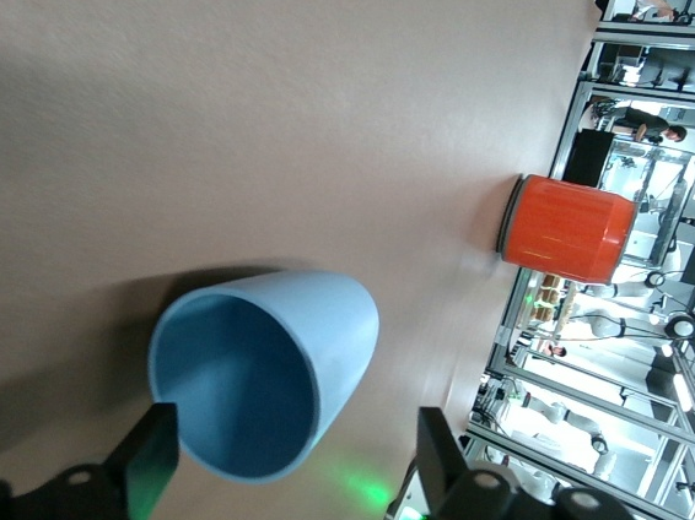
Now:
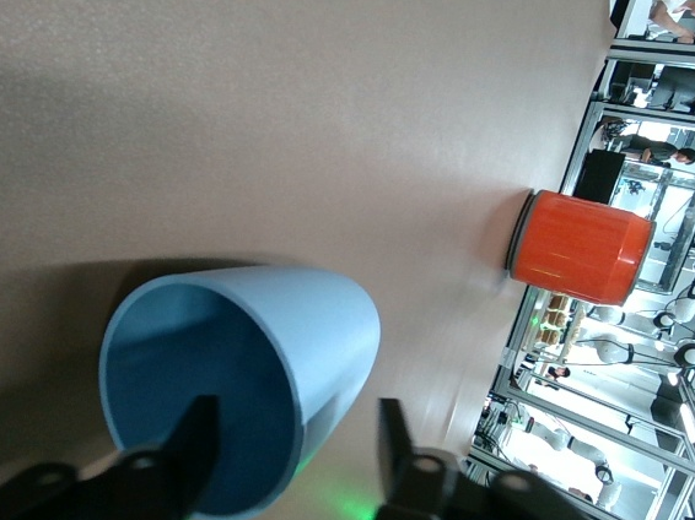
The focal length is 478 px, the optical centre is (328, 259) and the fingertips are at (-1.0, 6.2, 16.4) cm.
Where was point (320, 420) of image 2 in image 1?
[333, 401]
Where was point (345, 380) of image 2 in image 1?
[352, 367]
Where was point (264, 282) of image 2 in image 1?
[282, 288]
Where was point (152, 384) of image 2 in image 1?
[190, 376]
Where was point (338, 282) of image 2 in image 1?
[342, 283]
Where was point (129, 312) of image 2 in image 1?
[170, 321]
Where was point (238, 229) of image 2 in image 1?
[255, 239]
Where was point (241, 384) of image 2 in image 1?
[262, 373]
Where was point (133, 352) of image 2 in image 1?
[173, 351]
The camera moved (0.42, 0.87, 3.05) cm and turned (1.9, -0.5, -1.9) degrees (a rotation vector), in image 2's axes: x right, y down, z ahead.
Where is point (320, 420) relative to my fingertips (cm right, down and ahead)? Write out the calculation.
Same point in image 1: (333, 401)
Lens distortion: small
Without the rotation = (333, 401) rotated by (-1.9, 0.5, 1.9) degrees = (332, 419)
Disparity in x = 332 − 320 = 12 px
Pixels from centre = 332 − 328 = 4 px
Depth = (focal length × move right − pixels from centre × move ahead) ÷ disparity = (478 × 0.42 − 4 × 3.05) ÷ 12 = (200.76 − 12.2) ÷ 12 = 188.56 ÷ 12 = 15.7 cm
Right of the camera = (x − centre x) × depth ÷ focal length = (320 − 328) × 15.7 ÷ 478 = -0.3 cm
Down from the camera = (y − centre y) × depth ÷ focal length = (420 − 259) × 15.7 ÷ 478 = 5.3 cm
From the fingertips = (right, down, depth) − fingertips = (-0.3, 5.3, 15.7) − (-1.0, 6.2, 16.4) = (0.7, -0.9, -0.7) cm
If I closed now, would that point be between the fingertips? yes
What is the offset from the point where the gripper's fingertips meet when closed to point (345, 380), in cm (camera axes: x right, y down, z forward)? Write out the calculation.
Same point in image 1: (352, 367)
Lens distortion: small
Without the rotation = (352, 367) rotated by (-1.9, 0.5, 1.9) degrees = (353, 385)
Disparity in x = 353 − 345 = 8 px, too small to triangulate
Depth ≈ 17.3 cm
Right of the camera = (x − centre x) × depth ÷ focal length = (345 − 328) × 17.3 ÷ 478 = 0.6 cm
Down from the camera = (y − centre y) × depth ÷ focal length = (380 − 259) × 17.3 ÷ 478 = 4.4 cm
From the fingertips = (right, down, depth) − fingertips = (0.6, 4.4, 17.3) − (-1.0, 6.2, 16.4) = (1.6, -1.8, 0.9) cm
If I closed now, would that point be between the fingertips? maybe
